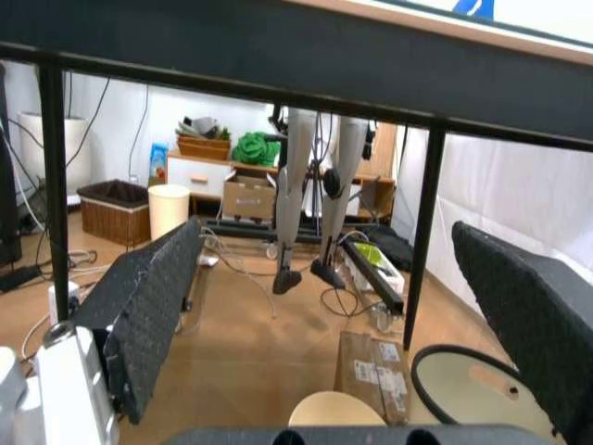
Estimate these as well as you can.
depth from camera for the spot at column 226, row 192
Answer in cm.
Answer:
206 centimeters
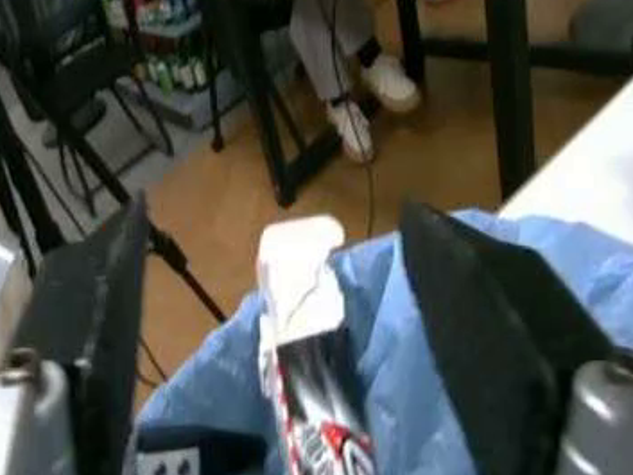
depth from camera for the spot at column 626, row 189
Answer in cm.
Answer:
34 centimeters
